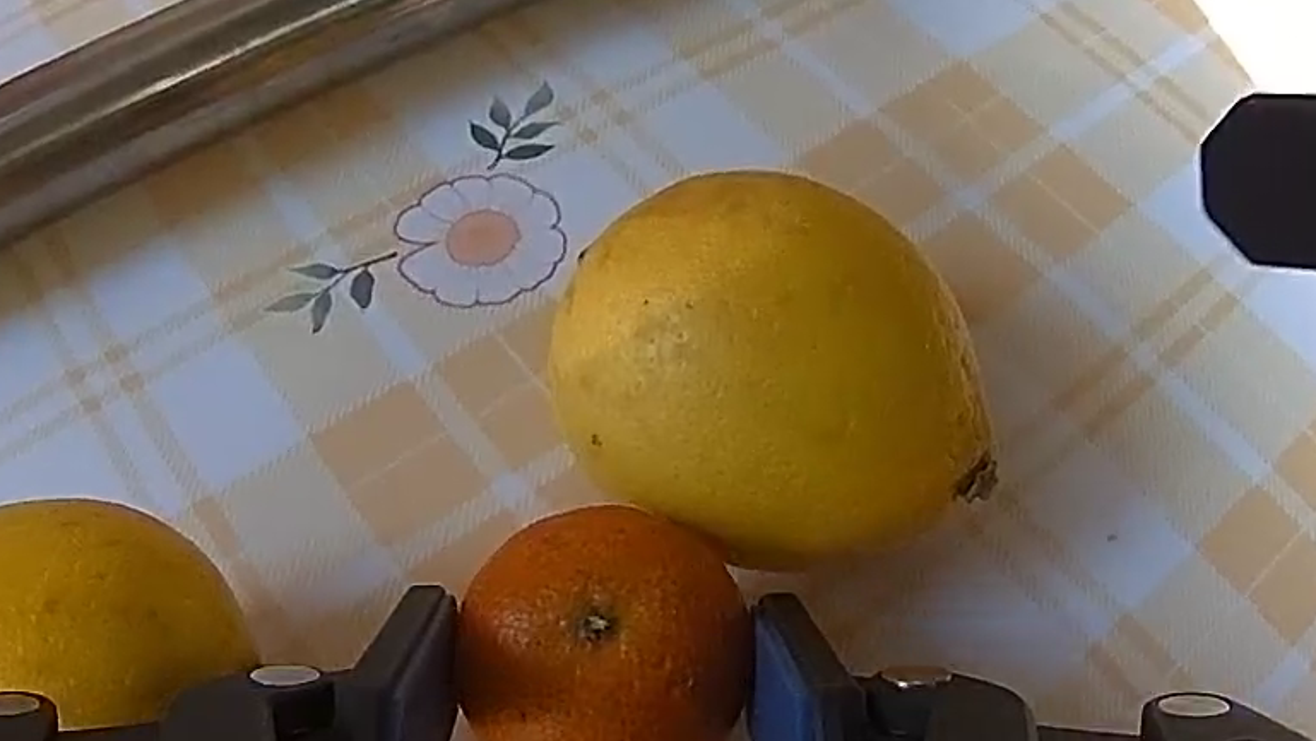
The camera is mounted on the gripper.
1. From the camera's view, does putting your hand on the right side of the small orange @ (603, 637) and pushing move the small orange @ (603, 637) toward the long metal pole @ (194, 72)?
yes
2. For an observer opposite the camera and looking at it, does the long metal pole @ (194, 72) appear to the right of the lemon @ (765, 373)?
yes
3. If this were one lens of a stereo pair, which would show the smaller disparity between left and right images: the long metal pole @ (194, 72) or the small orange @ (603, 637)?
the long metal pole
